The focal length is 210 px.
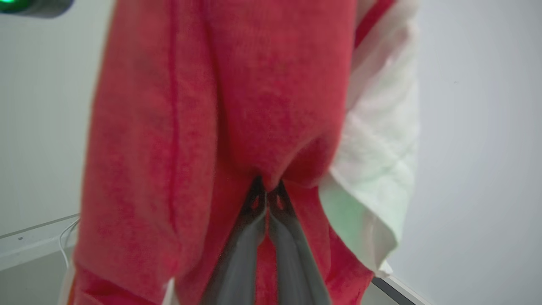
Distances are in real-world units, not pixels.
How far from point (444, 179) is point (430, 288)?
0.332 m

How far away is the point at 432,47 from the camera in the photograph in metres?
0.435

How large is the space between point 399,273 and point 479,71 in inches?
22.57

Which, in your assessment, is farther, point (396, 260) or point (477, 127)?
point (396, 260)

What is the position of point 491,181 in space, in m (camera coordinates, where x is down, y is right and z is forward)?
(0.029, 0.474, 0.414)

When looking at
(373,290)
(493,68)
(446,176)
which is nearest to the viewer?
(493,68)

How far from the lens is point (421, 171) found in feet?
1.685

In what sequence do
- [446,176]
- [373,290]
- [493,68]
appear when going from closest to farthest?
[493,68] < [446,176] < [373,290]

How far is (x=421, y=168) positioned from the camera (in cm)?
51.4

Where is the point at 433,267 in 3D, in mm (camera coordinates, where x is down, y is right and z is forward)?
(277, 457, 549)

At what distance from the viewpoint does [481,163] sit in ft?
1.381

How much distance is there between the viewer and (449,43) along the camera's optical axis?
0.412m

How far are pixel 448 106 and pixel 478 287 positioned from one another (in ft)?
1.486

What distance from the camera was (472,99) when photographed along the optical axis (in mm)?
407

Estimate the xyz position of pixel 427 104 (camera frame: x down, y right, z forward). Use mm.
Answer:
(-148, 371, 472)

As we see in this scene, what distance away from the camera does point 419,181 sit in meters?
0.524

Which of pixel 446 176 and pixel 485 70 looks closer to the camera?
pixel 485 70

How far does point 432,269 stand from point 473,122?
0.403 m

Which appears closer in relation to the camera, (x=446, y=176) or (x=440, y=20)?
(x=440, y=20)

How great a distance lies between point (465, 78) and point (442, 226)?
0.350 metres

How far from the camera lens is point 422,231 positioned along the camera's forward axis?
550 mm

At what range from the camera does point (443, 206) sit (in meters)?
0.496

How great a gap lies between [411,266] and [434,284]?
7.0 centimetres
